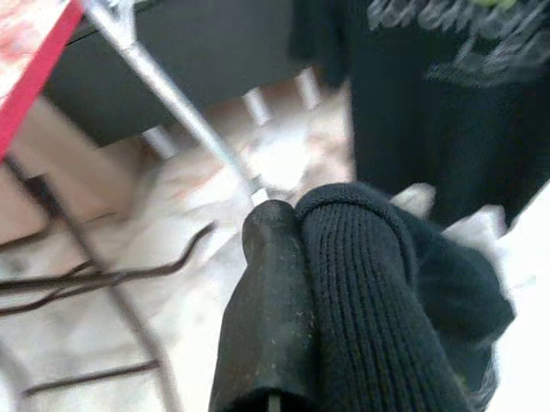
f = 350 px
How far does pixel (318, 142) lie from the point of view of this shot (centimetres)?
It's about 115.7 centimetres away.
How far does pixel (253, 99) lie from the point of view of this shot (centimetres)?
It's about 117.5 centimetres away.
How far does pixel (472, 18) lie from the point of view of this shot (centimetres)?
It's about 39.5 centimetres away.
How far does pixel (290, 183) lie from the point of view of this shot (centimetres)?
It's about 108.8 centimetres away.
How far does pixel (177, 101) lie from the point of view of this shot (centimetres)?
It's about 46.4 centimetres away.
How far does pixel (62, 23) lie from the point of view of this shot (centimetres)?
It's about 38.3 centimetres away.
